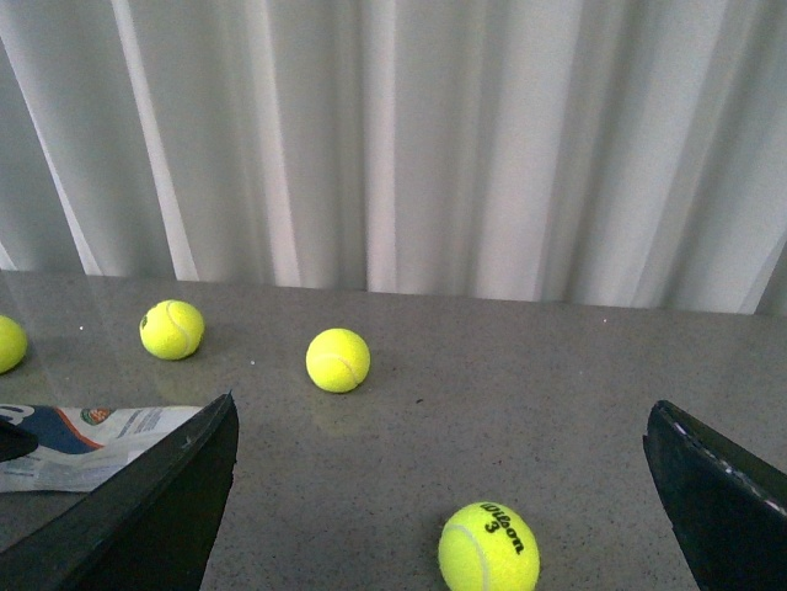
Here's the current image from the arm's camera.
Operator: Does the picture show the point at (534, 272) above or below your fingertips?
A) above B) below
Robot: A)
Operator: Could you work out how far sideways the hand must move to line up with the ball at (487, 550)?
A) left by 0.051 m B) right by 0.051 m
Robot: B)
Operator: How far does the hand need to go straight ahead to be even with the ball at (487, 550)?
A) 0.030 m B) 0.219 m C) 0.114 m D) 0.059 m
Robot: C)
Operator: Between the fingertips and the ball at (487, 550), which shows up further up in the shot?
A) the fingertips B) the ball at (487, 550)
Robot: A)
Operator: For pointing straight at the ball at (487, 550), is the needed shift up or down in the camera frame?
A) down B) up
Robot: A)
